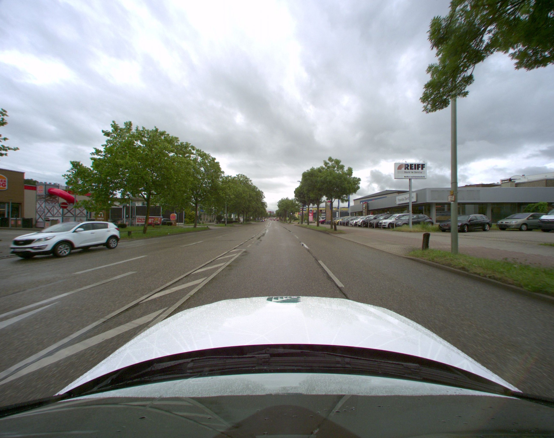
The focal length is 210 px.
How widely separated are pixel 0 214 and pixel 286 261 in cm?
4301

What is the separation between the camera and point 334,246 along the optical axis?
1095 centimetres

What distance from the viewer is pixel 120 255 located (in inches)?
365

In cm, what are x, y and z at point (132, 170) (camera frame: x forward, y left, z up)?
(1702, 1220, 386)

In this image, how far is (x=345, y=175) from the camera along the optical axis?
1915 centimetres

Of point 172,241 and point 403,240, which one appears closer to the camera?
point 403,240

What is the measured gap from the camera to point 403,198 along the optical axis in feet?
87.6

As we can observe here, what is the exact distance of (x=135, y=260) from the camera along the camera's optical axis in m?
7.99

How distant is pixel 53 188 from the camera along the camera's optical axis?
23524 mm

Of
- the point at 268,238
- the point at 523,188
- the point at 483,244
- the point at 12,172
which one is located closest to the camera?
the point at 483,244

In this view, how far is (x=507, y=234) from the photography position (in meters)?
13.7

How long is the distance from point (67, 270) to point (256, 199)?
70547mm

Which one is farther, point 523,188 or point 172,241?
point 523,188

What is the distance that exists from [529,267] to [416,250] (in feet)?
10.5

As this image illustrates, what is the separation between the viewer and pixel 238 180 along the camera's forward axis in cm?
6575

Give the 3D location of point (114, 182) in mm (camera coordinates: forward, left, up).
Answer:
(19608, 15738, 3294)

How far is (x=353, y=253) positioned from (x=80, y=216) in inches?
1226

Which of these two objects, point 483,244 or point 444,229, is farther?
point 444,229

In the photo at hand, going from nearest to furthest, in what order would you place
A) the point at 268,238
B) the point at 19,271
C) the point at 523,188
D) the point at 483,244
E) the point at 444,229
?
the point at 19,271 < the point at 483,244 < the point at 268,238 < the point at 444,229 < the point at 523,188

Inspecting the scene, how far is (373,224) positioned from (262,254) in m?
21.6

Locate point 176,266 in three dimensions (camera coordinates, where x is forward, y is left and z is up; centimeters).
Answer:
(683, 346, -158)

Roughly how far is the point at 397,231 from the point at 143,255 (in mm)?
19517

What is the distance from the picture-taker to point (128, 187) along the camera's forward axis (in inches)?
686
